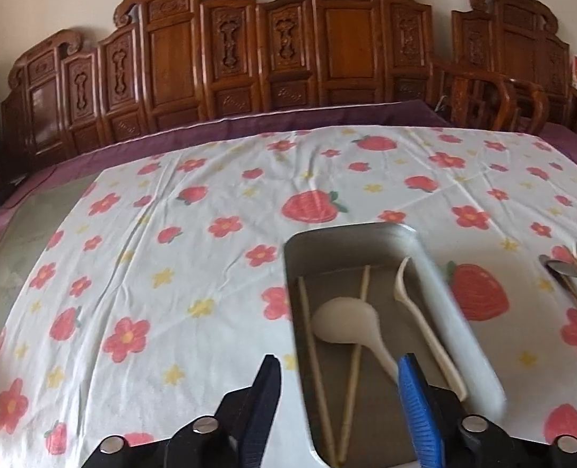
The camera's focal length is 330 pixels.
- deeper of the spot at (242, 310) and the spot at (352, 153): spot at (352, 153)
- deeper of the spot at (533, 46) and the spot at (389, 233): spot at (533, 46)
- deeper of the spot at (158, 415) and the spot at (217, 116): spot at (217, 116)
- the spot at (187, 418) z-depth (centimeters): 21.6
